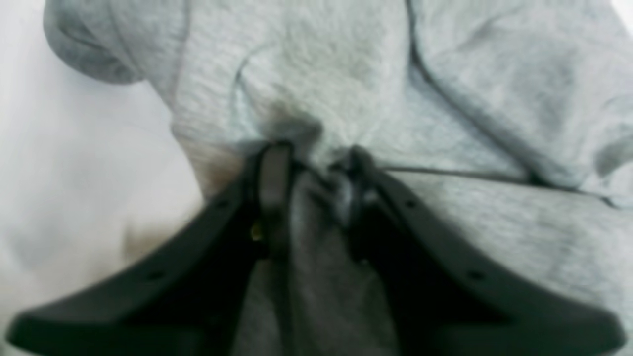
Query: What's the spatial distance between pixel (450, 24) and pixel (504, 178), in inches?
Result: Approximately 2.9 in.
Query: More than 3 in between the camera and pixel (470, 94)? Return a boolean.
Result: True
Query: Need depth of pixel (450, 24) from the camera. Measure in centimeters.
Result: Approximately 12.4 cm.
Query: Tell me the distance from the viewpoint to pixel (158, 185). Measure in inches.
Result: Approximately 5.0 in.
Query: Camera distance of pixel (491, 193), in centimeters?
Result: Approximately 11.5 cm.
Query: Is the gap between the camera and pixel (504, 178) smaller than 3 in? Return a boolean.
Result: False
